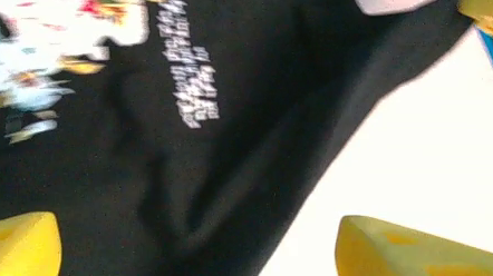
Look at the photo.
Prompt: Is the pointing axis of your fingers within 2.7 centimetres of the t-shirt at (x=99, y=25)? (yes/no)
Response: No

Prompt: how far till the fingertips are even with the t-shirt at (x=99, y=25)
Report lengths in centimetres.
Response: 15.9

